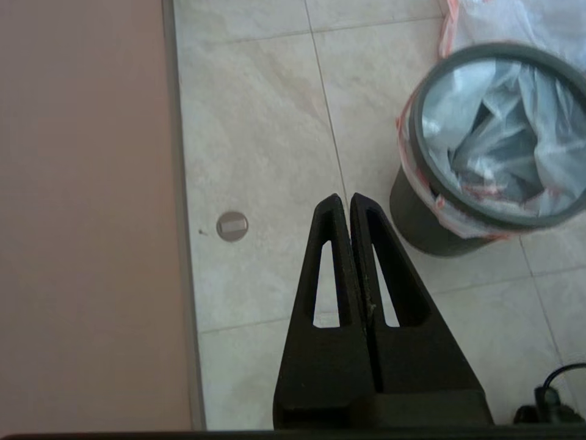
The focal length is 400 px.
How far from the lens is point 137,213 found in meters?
0.569

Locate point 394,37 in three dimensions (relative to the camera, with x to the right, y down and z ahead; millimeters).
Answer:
(236, -426, 925)

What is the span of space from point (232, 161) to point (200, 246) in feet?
0.615

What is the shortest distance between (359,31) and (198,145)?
1.533 feet

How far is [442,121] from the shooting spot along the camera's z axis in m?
0.514

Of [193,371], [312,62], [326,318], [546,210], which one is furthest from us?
[312,62]

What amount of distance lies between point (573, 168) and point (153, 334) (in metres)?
0.599

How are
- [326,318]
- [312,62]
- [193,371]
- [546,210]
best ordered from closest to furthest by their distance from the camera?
[546,210], [193,371], [326,318], [312,62]

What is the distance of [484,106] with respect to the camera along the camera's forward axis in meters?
0.571

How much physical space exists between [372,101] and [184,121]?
400mm

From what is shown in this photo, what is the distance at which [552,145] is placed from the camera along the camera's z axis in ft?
1.775

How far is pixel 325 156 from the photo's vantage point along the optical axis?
2.663 feet

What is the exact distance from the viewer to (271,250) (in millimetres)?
732

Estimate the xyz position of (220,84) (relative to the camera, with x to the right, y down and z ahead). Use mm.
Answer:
(-157, -295, 877)

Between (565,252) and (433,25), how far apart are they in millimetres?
589

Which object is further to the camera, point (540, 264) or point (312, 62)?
point (312, 62)

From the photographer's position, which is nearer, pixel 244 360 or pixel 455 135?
pixel 455 135

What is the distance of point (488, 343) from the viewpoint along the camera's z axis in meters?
0.675

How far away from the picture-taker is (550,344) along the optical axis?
26.41 inches

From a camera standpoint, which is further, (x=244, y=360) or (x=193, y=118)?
(x=193, y=118)

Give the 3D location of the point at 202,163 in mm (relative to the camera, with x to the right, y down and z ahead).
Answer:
(-180, -112, 803)

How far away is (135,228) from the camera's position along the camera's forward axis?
0.564 meters

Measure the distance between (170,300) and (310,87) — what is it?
0.539 metres
